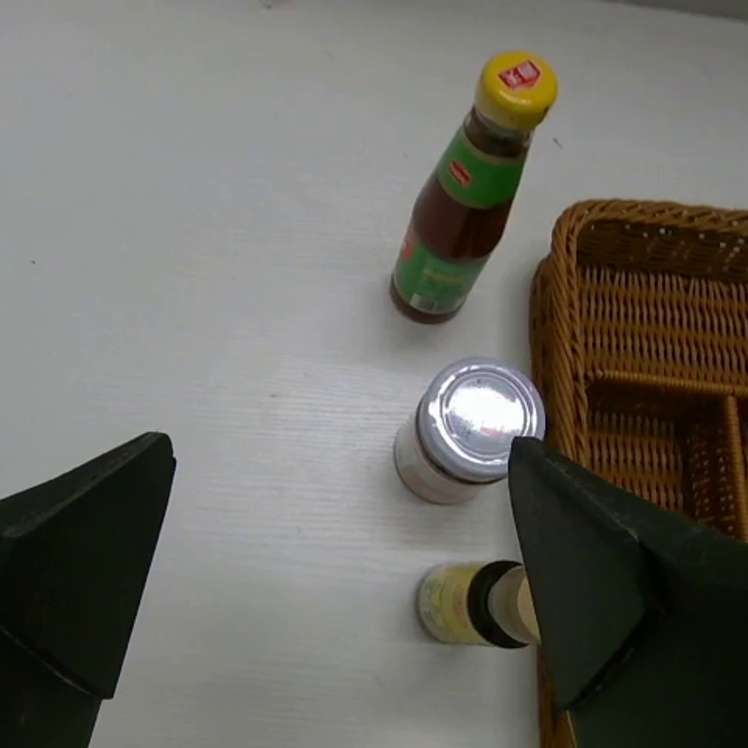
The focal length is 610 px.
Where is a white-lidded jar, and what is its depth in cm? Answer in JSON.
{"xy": [480, 404], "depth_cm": 30.2}
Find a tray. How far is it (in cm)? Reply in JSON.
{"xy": [702, 334], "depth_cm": 43.2}
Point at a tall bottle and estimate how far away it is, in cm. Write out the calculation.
Position in the image: (462, 206)
Edges: (437, 168), (510, 205)
Size in the image = √((510 - 437)² + (205 - 168)²) = 82 px
True size ≈ 4.0 cm
Depth = focal length × true size / size in the image = 610 × 4.0 / 82 = 29.8 cm
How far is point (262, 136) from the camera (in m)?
0.458
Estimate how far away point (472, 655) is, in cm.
35.1
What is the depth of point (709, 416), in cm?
37.5
